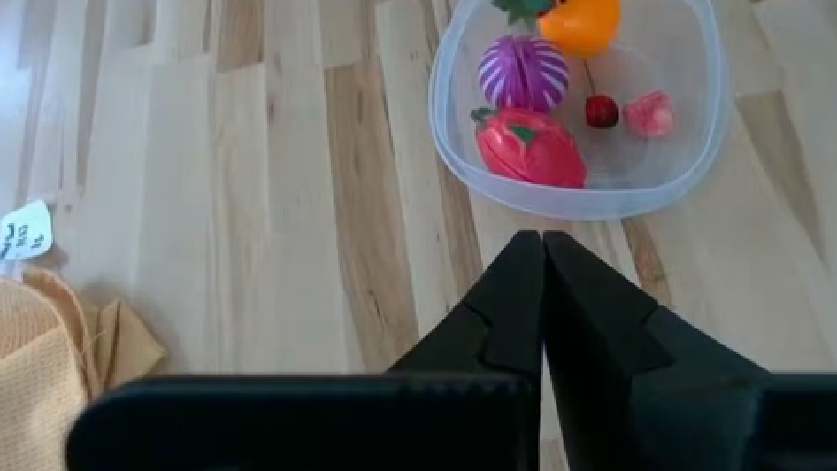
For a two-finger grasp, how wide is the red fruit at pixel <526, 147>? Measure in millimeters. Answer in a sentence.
The width of the red fruit at pixel <526, 147> is 40 mm.
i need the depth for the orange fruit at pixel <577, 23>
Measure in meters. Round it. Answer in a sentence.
The distance from the camera to the orange fruit at pixel <577, 23> is 0.36 m.
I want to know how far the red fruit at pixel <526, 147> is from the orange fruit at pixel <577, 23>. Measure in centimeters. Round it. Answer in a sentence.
Taking depth into account, the red fruit at pixel <526, 147> and the orange fruit at pixel <577, 23> are 9 cm apart.
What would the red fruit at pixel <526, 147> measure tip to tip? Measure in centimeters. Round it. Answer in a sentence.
Measured along its longest side, the red fruit at pixel <526, 147> is about 6 cm.
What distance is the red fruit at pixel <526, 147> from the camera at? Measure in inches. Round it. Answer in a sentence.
The distance between the lens and the red fruit at pixel <526, 147> is 13 in.
